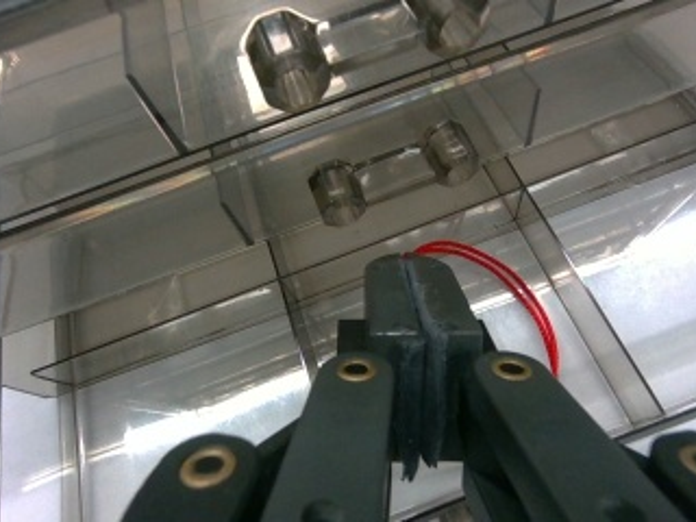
Going by depth from the camera, is the surface at x=664, y=77 the nearer one relative to the surface at x=368, y=246? True or false?
=> true
The surface at x=40, y=353 vs the surface at x=431, y=375, which is nearer the lens?
=> the surface at x=431, y=375
distance camera the surface at x=583, y=249
Roughly is fine. Don't use digits.
=> fourteen centimetres
Is the surface at x=647, y=205 farther from the camera than the surface at x=105, y=138, or is it the other way around?
=> the surface at x=647, y=205
What's the spatial distance between the surface at x=368, y=246 and the surface at x=105, y=138? Roughly is fine. Don't use digits.
=> nine centimetres
